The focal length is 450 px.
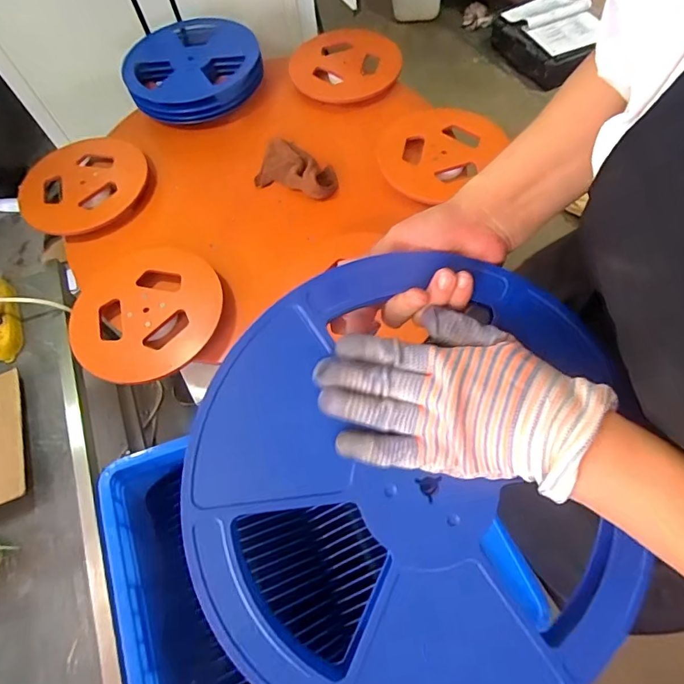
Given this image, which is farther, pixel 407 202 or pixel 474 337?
pixel 407 202

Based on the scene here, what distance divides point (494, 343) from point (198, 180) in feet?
3.003

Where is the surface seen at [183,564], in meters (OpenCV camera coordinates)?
(-0.273, 0.383, 0.789)

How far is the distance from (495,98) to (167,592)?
2.011 meters

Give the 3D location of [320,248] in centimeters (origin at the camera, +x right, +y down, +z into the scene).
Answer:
(-4.0, -17.9, 86.8)

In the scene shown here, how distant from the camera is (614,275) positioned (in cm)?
26.8

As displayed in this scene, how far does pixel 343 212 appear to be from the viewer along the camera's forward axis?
0.927 meters

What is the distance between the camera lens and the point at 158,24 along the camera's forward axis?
1152mm

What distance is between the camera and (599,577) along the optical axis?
33.0 cm

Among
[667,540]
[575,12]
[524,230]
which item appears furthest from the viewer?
[575,12]

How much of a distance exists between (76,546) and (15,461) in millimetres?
182

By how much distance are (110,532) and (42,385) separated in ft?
1.115

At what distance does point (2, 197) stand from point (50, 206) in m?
1.099

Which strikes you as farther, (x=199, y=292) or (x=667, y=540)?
(x=199, y=292)

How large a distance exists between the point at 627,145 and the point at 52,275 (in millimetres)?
1081

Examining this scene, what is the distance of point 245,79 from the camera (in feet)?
3.441

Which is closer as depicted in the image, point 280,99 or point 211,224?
point 211,224

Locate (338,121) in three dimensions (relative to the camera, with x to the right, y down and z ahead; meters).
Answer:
(-0.009, -0.518, 1.053)

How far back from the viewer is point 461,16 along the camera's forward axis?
6.926 ft

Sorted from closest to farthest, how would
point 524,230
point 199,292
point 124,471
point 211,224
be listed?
point 524,230 < point 124,471 < point 199,292 < point 211,224

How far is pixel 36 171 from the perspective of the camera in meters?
0.991

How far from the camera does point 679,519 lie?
0.774 feet

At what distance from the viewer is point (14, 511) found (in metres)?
0.761
